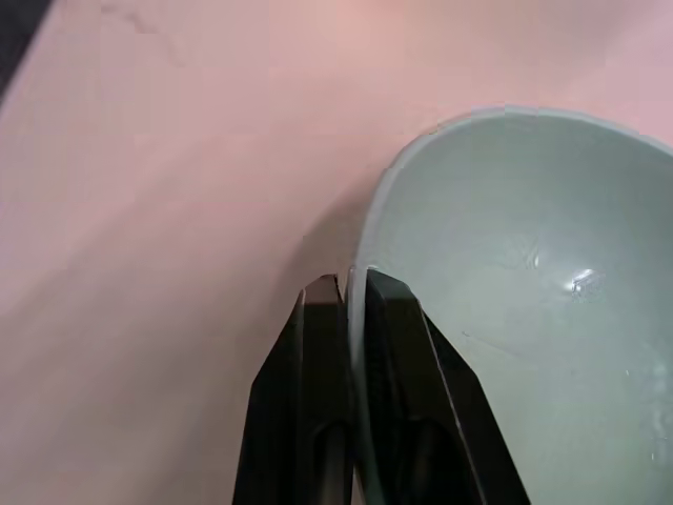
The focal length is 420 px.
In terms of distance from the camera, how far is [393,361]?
6.4 cm

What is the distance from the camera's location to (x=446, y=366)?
6.7cm

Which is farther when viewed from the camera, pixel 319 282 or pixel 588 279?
pixel 588 279

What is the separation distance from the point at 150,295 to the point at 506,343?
10.8cm

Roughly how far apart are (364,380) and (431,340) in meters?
0.01

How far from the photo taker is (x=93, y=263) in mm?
124

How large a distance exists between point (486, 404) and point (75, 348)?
0.352 ft

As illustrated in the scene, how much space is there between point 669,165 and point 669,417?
0.08 m

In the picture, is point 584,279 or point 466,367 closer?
point 466,367

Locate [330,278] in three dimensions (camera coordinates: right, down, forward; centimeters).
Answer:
(0.0, 0.5, 8.4)

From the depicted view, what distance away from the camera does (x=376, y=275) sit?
81 mm

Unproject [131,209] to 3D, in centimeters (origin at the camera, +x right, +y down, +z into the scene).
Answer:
(-6.4, -1.4, 13.3)

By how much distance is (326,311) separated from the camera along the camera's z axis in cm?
7.1

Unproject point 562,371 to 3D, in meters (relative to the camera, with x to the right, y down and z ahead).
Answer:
(0.071, 0.037, 0.126)

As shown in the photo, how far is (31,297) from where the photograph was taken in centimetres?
11.6

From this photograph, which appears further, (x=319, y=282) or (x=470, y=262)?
(x=470, y=262)

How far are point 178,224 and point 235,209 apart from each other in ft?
0.06

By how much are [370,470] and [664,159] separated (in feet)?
0.39

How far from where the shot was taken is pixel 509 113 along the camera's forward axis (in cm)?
10.2

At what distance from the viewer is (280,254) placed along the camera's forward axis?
0.441 ft

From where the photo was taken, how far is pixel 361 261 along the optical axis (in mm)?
82
